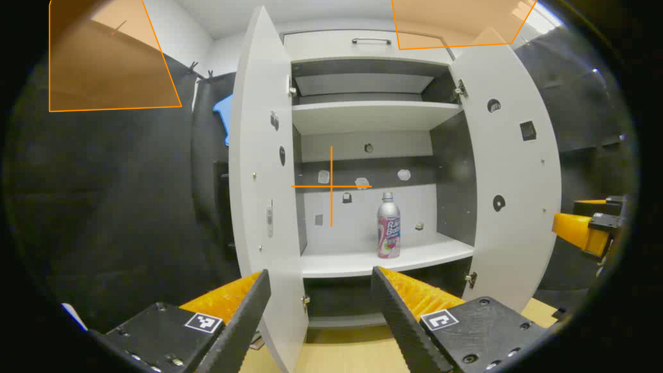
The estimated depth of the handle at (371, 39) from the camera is 421 mm.
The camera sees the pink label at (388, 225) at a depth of 493 mm.
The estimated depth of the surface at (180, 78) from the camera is 688 mm.
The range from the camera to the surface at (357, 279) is 679 mm.
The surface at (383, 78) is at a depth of 544 mm.
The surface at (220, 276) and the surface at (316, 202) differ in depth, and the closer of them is the surface at (316, 202).
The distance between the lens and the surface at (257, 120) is 228 mm.
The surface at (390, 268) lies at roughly 433 mm from the camera.
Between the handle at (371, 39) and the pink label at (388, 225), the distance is 570 mm.
